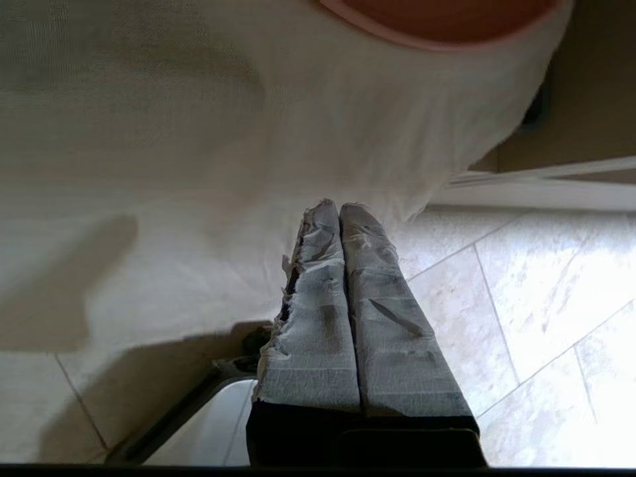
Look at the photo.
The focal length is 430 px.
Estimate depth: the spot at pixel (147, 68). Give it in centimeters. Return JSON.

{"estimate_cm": 18.2}

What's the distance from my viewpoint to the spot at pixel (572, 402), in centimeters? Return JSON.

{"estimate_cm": 101.7}

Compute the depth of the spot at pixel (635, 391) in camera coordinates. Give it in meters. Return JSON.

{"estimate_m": 1.104}

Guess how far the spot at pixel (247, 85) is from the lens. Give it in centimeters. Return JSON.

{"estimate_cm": 20.0}

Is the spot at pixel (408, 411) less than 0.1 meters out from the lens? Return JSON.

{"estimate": true}

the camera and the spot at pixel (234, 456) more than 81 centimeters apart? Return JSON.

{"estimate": false}

